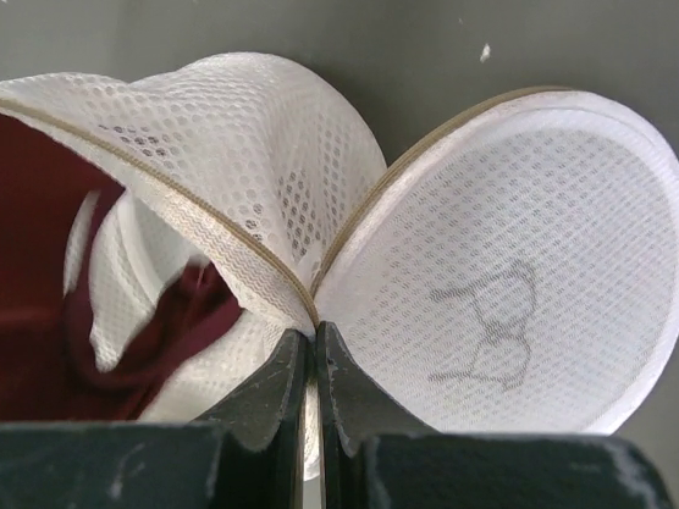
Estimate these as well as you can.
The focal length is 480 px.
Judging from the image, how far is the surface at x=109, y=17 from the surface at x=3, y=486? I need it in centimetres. 28.9 cm
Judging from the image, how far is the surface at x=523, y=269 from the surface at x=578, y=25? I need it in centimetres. 10.3 cm
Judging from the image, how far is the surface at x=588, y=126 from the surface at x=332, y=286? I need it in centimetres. 9.9 cm
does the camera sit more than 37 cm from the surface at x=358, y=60 No
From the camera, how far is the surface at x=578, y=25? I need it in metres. 0.193 m
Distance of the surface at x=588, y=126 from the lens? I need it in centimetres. 15.9 cm
